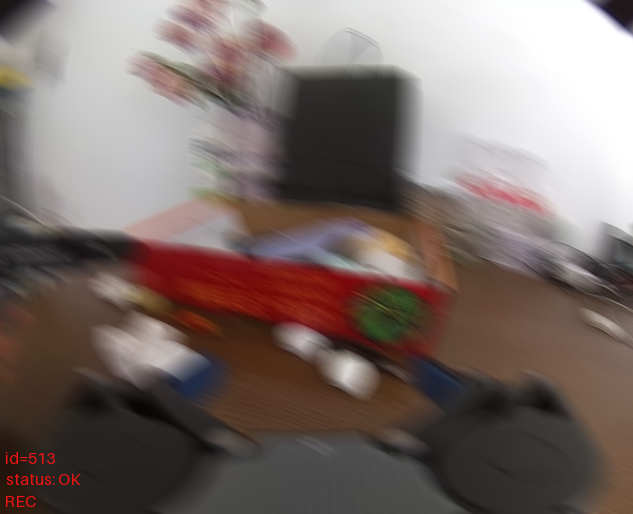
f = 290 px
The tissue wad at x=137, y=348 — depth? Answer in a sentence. From where the picture was taken, the tissue wad at x=137, y=348 is about 20.0 centimeters away.
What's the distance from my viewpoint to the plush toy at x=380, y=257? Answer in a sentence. As far as I can tell, the plush toy at x=380, y=257 is 31.1 centimeters from the camera.
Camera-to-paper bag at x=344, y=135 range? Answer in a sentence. The camera is separated from the paper bag at x=344, y=135 by 50.2 centimeters.
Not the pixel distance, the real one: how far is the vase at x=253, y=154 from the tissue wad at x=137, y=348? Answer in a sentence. The actual distance between the vase at x=253, y=154 and the tissue wad at x=137, y=348 is close to 49.2 centimeters.
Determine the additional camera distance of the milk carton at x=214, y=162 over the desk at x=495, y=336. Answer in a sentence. Seen from the camera, the milk carton at x=214, y=162 lies further off than the desk at x=495, y=336 by about 36.0 centimeters.
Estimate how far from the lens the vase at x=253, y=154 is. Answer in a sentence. The distance between the camera and the vase at x=253, y=154 comes out to 56.8 centimeters.
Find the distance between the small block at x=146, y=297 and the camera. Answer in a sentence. The small block at x=146, y=297 lies at roughly 28.8 centimeters from the camera.
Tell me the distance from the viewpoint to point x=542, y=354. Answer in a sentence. The distance between the lens and point x=542, y=354 is 24.1 centimeters.
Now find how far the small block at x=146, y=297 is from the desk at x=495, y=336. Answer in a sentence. The estimated distance from the small block at x=146, y=297 to the desk at x=495, y=336 is 38.3 centimeters.
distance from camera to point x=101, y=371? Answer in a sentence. The z-distance from the camera to point x=101, y=371 is 19.6 centimeters.
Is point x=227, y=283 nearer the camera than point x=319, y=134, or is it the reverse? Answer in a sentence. In this photo, of point x=227, y=283 and point x=319, y=134, the one closer to the camera is point x=227, y=283.
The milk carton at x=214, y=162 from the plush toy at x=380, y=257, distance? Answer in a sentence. The distance of the milk carton at x=214, y=162 from the plush toy at x=380, y=257 is about 52.3 centimeters.
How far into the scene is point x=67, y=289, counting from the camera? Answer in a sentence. The range from the camera to point x=67, y=289 is 31.2 centimeters.
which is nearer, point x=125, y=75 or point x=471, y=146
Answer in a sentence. In the comparison between point x=125, y=75 and point x=471, y=146, the closer to the camera is point x=471, y=146.
